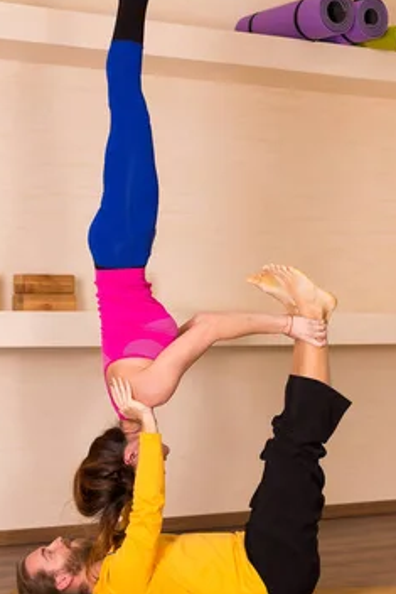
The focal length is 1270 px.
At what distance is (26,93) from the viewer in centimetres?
508

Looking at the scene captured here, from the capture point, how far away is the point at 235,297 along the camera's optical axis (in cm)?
550

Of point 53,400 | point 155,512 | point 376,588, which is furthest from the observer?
point 53,400

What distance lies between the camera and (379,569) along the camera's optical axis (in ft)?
14.6

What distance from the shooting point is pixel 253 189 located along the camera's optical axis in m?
5.60

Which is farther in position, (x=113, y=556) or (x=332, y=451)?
(x=332, y=451)

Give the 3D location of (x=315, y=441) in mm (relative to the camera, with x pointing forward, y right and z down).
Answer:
(3615, 334, 408)

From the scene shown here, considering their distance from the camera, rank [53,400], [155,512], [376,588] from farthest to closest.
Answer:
[53,400]
[376,588]
[155,512]

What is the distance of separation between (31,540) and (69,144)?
5.25 feet

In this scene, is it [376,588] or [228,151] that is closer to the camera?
[376,588]

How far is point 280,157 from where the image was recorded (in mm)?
5683

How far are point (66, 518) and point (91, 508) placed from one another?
1.46 meters

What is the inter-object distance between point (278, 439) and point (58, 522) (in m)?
1.74

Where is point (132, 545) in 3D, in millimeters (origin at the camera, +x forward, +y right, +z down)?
(3454, -179, 676)

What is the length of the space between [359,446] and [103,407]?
1325 mm

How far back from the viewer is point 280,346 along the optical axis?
5.66 m

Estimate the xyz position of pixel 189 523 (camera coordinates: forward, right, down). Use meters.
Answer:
(5.36, -0.04, 0.96)

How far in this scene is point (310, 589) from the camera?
11.9ft

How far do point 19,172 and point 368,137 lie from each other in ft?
5.77

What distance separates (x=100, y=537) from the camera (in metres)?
3.58

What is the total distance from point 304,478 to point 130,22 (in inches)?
64.9

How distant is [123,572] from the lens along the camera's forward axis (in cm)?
350

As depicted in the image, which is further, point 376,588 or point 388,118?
point 388,118
